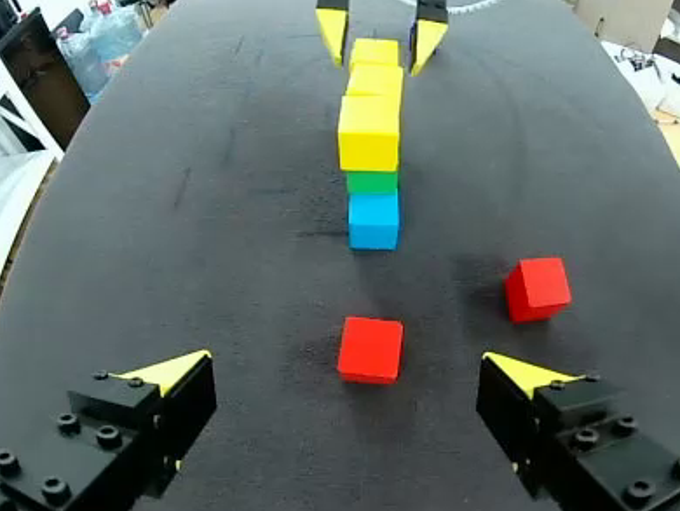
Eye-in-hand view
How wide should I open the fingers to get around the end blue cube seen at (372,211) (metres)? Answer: Approximately 0.029 m.
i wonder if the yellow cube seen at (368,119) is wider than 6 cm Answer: nope
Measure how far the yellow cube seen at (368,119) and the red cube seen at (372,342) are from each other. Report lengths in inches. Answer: I get 4.5 in.
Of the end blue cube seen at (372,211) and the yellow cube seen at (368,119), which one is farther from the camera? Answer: The end blue cube, by depth.
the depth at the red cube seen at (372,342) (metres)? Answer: 0.181 m.
